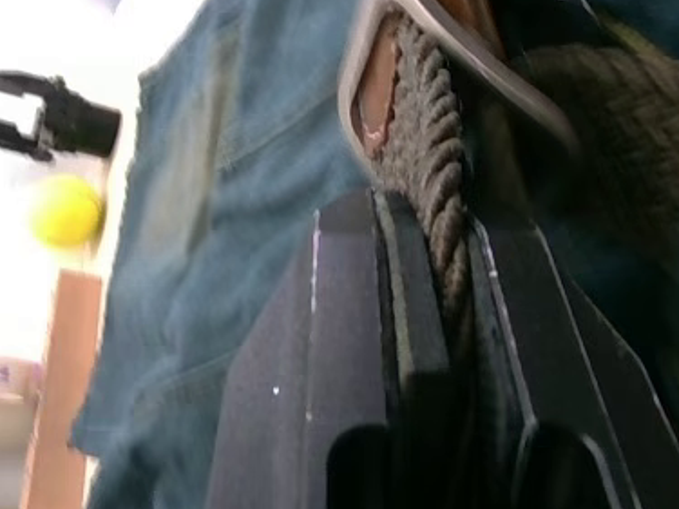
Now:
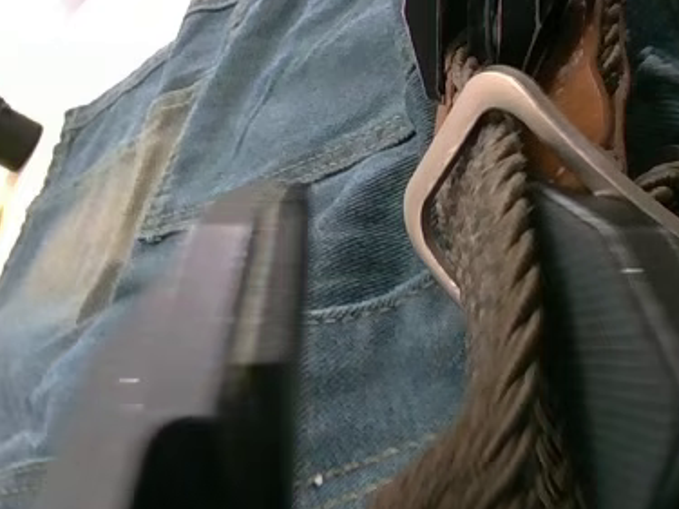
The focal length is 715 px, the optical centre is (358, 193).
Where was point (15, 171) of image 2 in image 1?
[107, 157]
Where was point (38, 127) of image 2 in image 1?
[117, 114]
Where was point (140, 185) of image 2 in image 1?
[213, 123]
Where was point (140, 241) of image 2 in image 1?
[220, 172]
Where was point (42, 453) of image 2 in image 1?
[180, 371]
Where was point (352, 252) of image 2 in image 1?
hidden
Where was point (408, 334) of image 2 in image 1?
hidden
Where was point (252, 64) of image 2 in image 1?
out of view
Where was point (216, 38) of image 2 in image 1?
out of view
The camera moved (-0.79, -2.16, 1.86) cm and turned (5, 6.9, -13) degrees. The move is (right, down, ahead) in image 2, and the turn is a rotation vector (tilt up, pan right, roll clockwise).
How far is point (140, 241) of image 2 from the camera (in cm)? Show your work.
In image 1: (220, 172)
Lens distortion: small
Corrected for the turn = (220, 172) rotated by (-5, -6.9, 13) degrees = (130, 193)
Disparity in y = 193 − 241 = -48 px
Pixels from centre = 193 − 193 = 0 px
Depth = (focal length × move down − pixels from centre × move ahead) ÷ disparity = (715 × (-2.16) − 0 × 1.86) ÷ (-48) = (-1544.4 − 0) ÷ (-48) = -1544.4 ÷ (-48) = 32.2 cm
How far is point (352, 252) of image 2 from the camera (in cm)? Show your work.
In image 1: hidden, so can't triangulate
Estimated depth ≈ 18.8 cm
